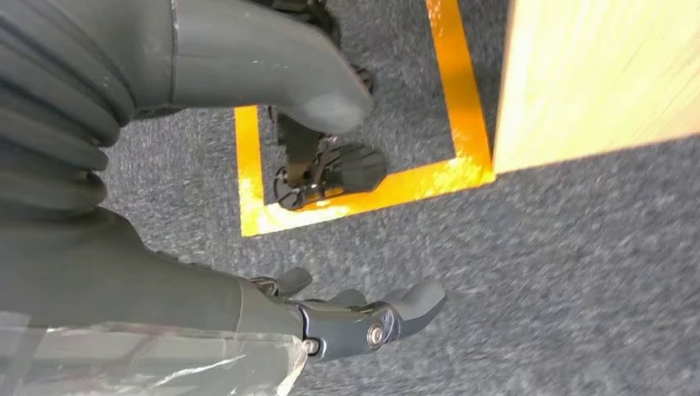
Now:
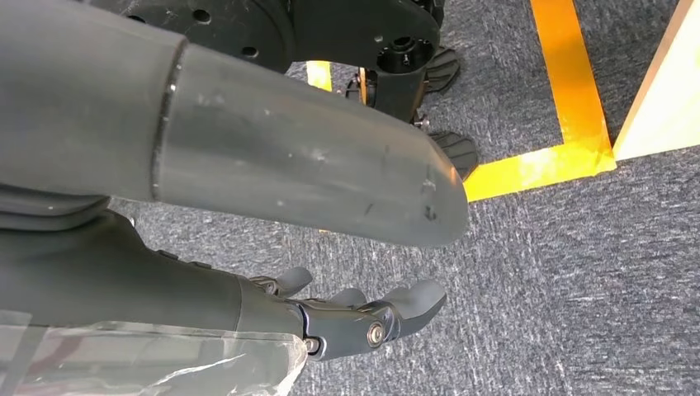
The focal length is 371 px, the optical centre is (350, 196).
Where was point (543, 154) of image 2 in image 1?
[440, 167]
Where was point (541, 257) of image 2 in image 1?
[436, 257]
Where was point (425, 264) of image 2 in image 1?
[339, 265]
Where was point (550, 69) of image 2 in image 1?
[446, 93]
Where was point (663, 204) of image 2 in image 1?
[528, 210]
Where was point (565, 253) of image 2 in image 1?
[455, 253]
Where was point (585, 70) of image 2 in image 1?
[473, 96]
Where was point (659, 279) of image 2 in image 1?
[524, 272]
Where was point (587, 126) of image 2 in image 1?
[474, 144]
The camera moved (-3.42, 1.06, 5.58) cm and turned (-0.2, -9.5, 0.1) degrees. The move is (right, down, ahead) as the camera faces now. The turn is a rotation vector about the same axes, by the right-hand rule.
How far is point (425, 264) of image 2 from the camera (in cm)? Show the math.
Match in image 1: (339, 265)
Lens distortion: small
With the camera's turn undone = (339, 265) rotated by (0.2, 9.5, -0.1) degrees = (401, 264)
Shift in x = 401 - 425 = -24 px
Pixels from centre = 401 - 350 = 51 px
Depth = (focal length × move right - pixels from centre × move ahead) / shift = (371 × (-3.42) - 51 × 5.58) / (-24) = (-1268.82 - 284.58) / (-24) = -1553.4 / (-24) = 64.7 cm
